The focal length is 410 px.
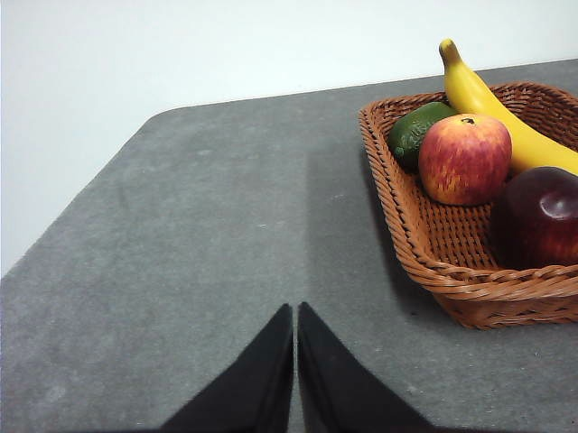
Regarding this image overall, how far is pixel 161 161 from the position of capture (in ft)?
1.752

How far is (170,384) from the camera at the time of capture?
9.66 inches

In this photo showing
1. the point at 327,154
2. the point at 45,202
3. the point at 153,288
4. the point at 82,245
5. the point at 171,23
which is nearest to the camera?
the point at 153,288

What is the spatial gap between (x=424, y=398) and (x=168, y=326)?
17.2 centimetres

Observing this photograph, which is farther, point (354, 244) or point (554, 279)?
point (354, 244)

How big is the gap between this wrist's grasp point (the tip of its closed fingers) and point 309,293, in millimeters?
173

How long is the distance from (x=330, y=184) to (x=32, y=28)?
586mm

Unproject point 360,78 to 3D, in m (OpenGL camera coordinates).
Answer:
(0.110, 0.234, -0.696)

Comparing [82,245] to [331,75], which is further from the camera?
[331,75]

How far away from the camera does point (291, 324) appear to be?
0.108 m

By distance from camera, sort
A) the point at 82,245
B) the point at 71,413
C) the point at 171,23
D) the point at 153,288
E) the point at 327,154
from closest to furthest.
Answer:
1. the point at 71,413
2. the point at 153,288
3. the point at 82,245
4. the point at 327,154
5. the point at 171,23

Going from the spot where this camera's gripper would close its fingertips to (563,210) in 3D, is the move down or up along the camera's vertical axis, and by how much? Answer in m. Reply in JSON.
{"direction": "up", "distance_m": 0.033}

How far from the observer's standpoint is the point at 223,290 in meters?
0.309

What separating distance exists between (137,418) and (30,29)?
0.691 m

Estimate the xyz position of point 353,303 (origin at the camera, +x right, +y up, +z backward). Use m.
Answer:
(0.039, -0.059, -0.281)

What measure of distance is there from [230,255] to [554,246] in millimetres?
230

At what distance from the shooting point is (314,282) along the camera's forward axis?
303 mm

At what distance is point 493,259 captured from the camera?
0.284 metres

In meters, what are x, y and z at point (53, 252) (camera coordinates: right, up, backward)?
(-0.225, -0.033, -0.383)

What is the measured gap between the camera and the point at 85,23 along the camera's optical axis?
66.0 centimetres

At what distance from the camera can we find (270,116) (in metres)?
0.636

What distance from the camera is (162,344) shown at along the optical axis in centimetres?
27.3

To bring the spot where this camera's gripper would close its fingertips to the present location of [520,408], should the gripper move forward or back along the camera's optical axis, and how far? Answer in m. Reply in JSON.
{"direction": "forward", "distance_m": 0.084}

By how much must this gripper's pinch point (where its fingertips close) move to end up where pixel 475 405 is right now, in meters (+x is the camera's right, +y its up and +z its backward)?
(0.091, -0.067, -0.089)

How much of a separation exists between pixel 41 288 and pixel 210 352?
177mm

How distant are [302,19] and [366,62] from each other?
12.5cm
